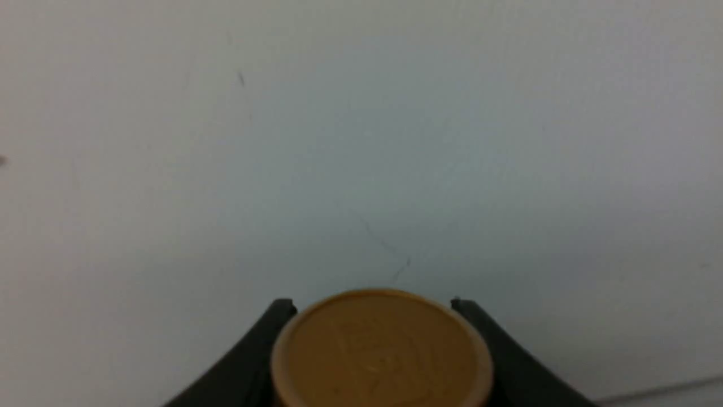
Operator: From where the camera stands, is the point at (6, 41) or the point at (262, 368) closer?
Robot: the point at (262, 368)
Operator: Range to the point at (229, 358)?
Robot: 8.8 cm
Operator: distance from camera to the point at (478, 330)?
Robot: 9.8 cm
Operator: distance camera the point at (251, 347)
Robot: 9.1 cm
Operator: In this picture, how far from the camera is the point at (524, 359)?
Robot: 8.7 cm
